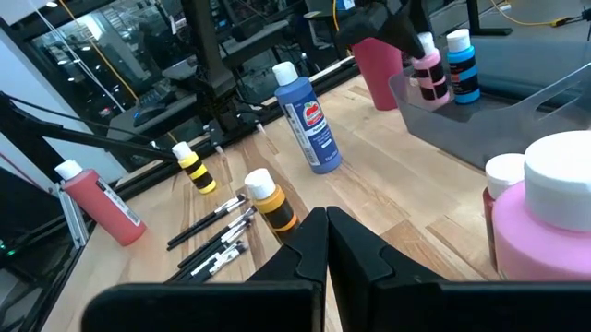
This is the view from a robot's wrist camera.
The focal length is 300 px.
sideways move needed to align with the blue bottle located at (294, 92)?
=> left by 2.2 centimetres
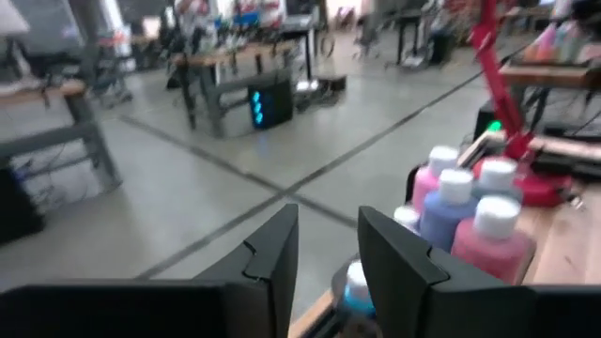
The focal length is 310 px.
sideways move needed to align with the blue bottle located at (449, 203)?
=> right by 12.3 centimetres
